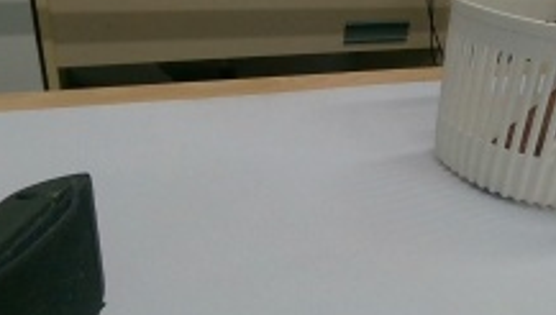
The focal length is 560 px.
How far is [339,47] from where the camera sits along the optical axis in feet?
5.299

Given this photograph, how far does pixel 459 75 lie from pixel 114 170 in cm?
20.4

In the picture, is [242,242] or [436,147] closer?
[242,242]

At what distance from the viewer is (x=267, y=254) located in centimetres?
25.8

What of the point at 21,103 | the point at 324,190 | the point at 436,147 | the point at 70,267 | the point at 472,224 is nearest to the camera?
the point at 70,267

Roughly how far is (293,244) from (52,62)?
1255mm

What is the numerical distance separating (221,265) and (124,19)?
124.9 centimetres

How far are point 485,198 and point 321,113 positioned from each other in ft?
0.479

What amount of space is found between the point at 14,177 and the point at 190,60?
1225mm

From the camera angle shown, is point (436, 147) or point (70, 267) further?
point (436, 147)

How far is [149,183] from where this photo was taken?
12.26 inches

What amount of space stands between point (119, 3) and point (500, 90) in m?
1.229

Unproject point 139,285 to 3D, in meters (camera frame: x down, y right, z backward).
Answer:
(0.054, -0.058, -0.235)

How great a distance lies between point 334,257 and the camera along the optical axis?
0.842 ft

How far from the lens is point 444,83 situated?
1.068ft

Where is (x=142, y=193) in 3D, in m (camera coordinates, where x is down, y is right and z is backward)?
(0.019, -0.072, -0.302)

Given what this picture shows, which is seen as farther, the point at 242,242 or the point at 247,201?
the point at 247,201

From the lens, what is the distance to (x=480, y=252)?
26.4 centimetres

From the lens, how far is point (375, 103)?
43.8 cm

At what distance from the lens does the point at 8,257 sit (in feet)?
0.223

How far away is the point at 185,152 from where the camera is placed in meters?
0.348

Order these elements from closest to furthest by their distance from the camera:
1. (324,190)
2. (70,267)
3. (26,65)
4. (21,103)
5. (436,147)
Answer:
1. (70,267)
2. (324,190)
3. (436,147)
4. (21,103)
5. (26,65)

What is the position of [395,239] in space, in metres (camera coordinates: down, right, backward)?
(0.041, 0.058, -0.272)
